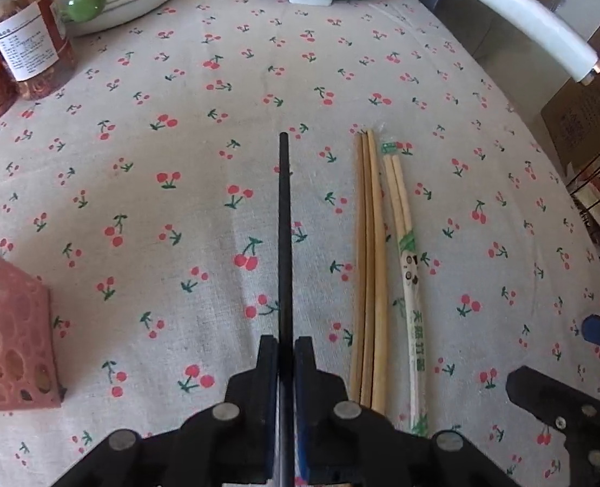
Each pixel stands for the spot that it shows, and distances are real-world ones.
Point (185,214) and point (397,120): distance? Roughly is fine. Tell me briefly.
Answer:
Looks like 155 mm.
In this image, which is closer: point (397,120) or point (35,254)? Answer in a sentence.
Answer:
That's point (35,254).
For this image, determine the depth of point (185,214). Roughly is fine. Answer in a sentence.
Answer:
I'd say 169 mm.
Can you estimate how far point (333,402) is from point (542,416)? Roughly is fine. Tell me briefly.
Answer:
Around 100 mm.
